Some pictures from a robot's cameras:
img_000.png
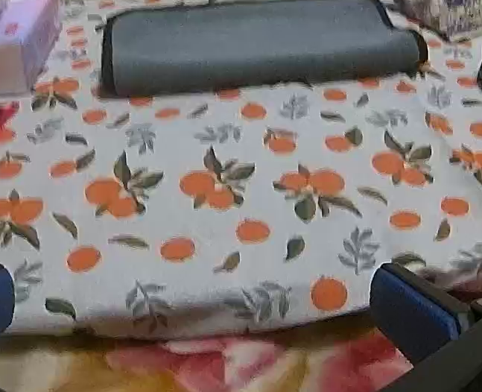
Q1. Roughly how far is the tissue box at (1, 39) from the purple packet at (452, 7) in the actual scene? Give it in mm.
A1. 481 mm

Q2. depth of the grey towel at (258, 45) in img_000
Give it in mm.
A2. 509 mm

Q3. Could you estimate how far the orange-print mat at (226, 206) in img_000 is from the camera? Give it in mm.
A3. 365 mm

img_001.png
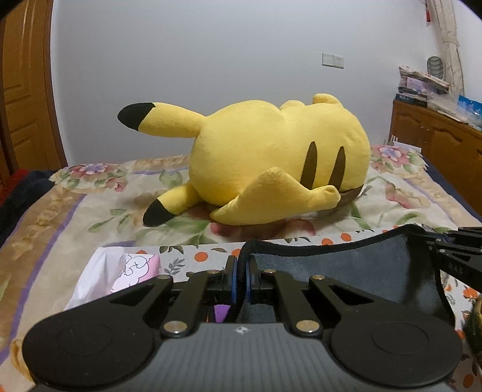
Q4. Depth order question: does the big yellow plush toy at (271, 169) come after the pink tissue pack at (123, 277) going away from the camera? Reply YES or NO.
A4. YES

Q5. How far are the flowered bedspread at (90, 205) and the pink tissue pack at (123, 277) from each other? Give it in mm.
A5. 360 mm

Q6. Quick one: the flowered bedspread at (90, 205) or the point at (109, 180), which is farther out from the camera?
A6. the point at (109, 180)

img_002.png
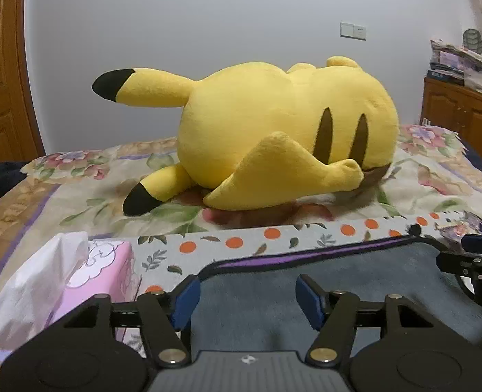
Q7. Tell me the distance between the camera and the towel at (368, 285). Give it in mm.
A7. 221 mm

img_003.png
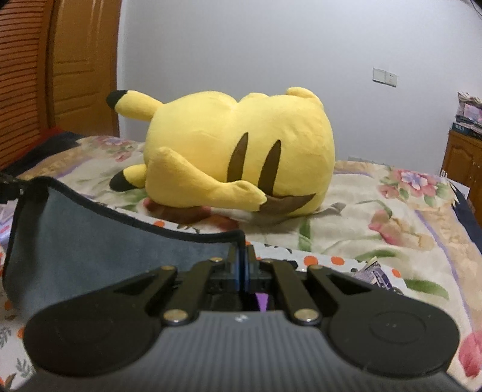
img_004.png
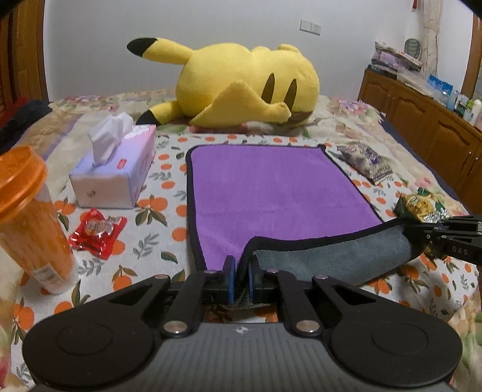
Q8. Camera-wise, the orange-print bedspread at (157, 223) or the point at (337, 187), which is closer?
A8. the orange-print bedspread at (157, 223)

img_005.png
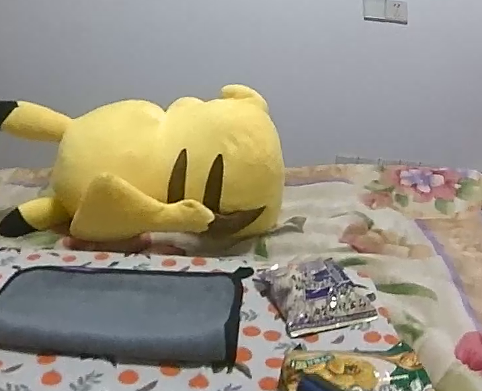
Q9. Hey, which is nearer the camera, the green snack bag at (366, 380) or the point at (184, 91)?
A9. the green snack bag at (366, 380)

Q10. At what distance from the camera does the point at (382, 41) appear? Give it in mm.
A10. 1722 mm

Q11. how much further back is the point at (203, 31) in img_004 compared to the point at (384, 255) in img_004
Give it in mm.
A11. 910 mm

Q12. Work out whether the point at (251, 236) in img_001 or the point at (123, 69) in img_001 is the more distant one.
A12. the point at (123, 69) in img_001

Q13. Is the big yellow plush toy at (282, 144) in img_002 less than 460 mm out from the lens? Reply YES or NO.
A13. YES

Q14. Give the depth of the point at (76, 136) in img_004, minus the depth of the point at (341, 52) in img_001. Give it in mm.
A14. -725 mm

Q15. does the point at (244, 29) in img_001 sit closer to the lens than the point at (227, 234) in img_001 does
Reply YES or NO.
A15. NO

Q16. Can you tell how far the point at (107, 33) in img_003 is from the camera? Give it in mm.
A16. 1150 mm

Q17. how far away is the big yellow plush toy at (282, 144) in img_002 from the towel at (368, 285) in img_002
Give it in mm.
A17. 176 mm

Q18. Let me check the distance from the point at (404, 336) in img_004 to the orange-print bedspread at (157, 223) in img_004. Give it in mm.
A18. 264 mm

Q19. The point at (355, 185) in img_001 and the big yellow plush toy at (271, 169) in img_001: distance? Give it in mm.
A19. 225 mm

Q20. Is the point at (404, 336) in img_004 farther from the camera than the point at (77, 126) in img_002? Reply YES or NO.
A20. NO

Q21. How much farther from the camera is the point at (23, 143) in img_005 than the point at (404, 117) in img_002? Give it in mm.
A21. 428 mm

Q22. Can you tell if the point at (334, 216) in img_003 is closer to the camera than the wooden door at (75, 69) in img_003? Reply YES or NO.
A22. YES

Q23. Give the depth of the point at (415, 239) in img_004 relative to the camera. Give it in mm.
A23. 222 mm

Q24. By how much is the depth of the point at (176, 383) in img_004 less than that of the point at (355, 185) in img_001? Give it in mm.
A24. 386 mm

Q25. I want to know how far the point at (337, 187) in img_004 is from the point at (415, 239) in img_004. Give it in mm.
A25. 170 mm

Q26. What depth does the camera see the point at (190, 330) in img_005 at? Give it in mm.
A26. 486 mm

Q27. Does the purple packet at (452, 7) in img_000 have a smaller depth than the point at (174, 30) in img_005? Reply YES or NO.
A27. YES

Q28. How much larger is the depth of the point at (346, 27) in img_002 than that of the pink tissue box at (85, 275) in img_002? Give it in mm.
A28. 983 mm

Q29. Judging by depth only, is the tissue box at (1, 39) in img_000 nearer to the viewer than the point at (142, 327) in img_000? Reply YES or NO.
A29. NO

